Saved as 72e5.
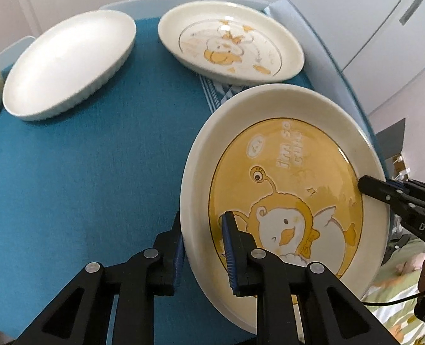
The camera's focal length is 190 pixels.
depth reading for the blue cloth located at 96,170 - 15 centimeters
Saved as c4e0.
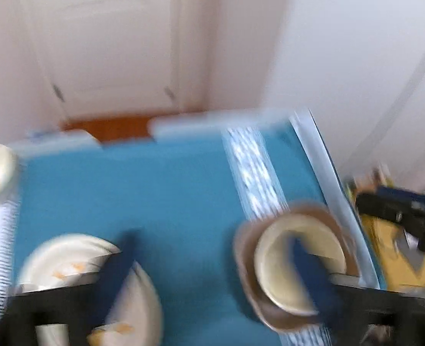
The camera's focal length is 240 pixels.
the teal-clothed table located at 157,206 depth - 36 centimeters
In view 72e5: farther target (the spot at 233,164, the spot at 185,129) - The spot at 185,129
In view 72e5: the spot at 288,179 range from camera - 15 centimeters
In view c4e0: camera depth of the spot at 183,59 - 114 centimeters
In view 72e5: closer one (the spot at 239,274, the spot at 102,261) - The spot at 239,274
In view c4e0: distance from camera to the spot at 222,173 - 41 centimeters
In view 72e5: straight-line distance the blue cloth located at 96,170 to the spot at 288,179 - 16 centimeters
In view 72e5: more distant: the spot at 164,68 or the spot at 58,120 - The spot at 164,68
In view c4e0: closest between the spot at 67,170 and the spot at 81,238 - The spot at 81,238
